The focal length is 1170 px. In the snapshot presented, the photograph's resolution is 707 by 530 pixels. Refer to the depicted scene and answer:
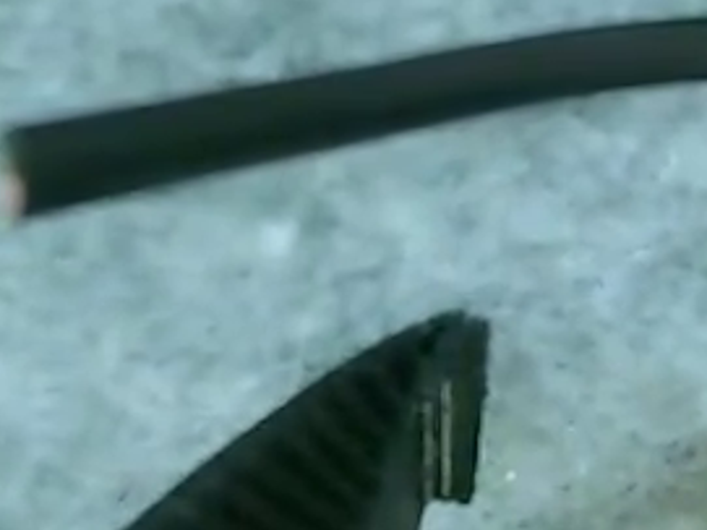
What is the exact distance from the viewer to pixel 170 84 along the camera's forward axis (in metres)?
0.157

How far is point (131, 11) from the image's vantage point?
152 millimetres

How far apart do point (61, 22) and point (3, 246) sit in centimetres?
3.7

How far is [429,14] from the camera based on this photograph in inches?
5.83

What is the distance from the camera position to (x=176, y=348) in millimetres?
183

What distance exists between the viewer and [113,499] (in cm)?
20.3

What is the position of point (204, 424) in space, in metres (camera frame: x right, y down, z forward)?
(-0.022, 0.024, 0.191)

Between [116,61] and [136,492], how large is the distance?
7.7 centimetres

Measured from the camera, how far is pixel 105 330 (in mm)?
182

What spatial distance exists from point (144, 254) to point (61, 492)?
0.169 ft

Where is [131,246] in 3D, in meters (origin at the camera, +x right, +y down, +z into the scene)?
(-0.030, -0.003, 0.172)

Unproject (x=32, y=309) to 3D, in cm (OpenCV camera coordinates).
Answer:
(-4.5, 0.6, 18.1)

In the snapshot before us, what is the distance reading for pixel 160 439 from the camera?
195 millimetres

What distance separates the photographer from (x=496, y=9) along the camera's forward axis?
0.147m

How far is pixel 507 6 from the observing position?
0.480ft
